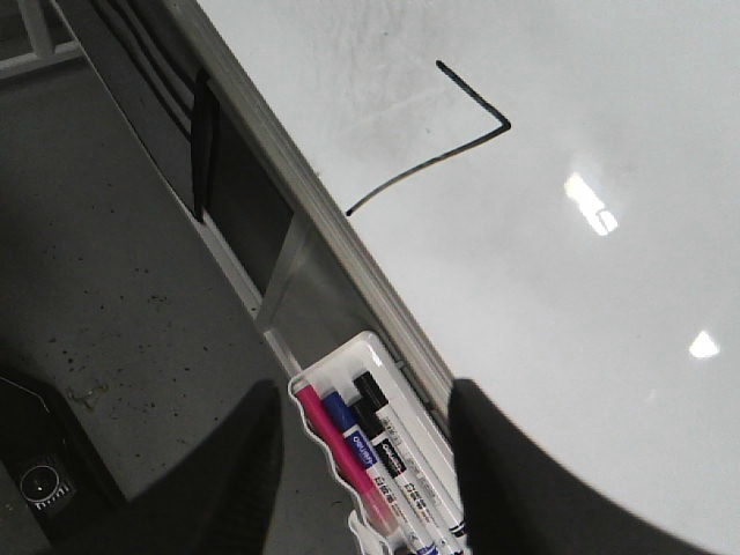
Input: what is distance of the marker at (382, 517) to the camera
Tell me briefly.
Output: 17.1in from the camera.
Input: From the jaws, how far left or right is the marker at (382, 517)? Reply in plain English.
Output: 0.3in to the right to line up with the marker at (382, 517).
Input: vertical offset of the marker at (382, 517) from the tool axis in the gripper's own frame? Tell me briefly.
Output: 10.3in down relative to the gripper axis.
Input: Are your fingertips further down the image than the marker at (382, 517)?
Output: No.
